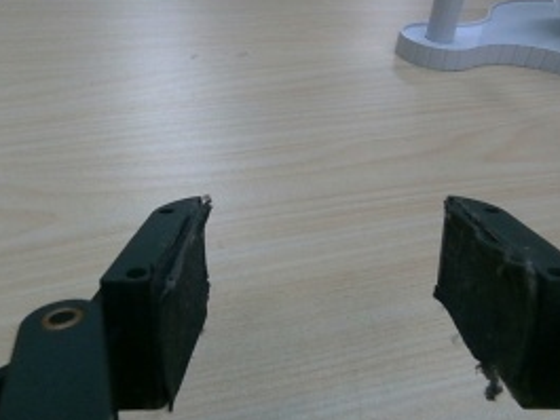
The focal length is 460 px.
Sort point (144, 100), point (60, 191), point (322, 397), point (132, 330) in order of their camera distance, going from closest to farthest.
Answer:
point (132, 330)
point (322, 397)
point (60, 191)
point (144, 100)

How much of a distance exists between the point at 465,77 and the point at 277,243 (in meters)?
0.212

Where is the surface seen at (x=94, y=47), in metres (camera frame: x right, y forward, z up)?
(-0.127, 0.312, 0.112)

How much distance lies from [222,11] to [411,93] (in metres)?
0.190

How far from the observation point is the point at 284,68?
30.2 cm

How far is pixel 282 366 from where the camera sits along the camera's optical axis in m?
0.138

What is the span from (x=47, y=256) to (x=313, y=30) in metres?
0.277

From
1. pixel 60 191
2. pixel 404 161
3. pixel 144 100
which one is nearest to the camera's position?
pixel 60 191

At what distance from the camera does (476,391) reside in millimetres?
135

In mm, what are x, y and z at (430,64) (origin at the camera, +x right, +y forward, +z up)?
(105, 315, 102)

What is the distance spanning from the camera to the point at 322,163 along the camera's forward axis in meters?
0.221

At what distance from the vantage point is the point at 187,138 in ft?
0.758

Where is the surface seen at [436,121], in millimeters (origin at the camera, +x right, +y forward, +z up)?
(89, 259, 51)

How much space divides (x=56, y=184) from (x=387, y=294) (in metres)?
0.144

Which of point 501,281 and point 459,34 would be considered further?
point 459,34

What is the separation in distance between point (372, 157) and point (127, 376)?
0.178 m

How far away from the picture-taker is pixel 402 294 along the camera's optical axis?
0.531 ft

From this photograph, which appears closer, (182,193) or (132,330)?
(132,330)

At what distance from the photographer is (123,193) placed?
19.5 centimetres

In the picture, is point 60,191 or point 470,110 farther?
point 470,110

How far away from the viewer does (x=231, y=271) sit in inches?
6.50

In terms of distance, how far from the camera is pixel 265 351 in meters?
0.141

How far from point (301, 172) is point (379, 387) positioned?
0.354 feet
